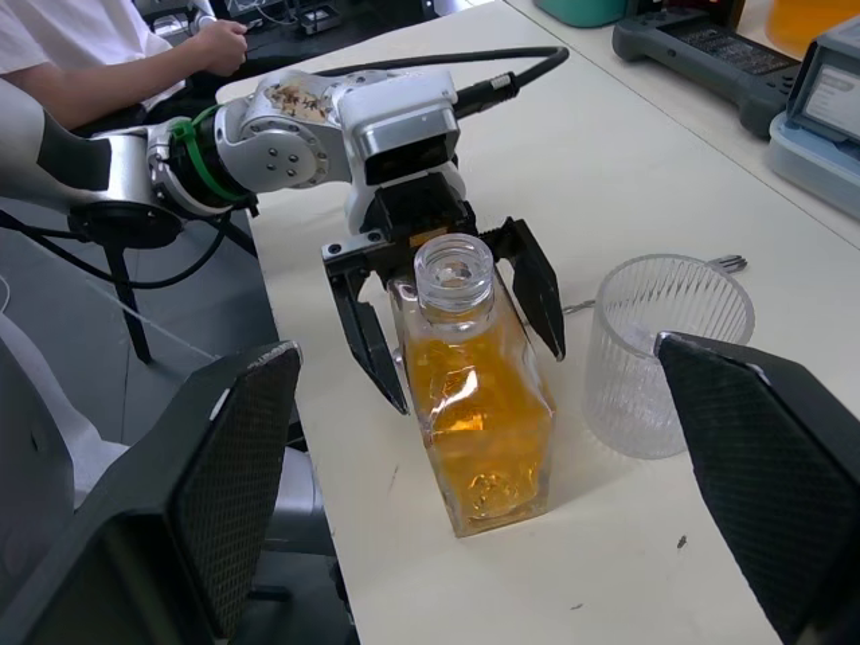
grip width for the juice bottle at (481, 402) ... 5.1cm
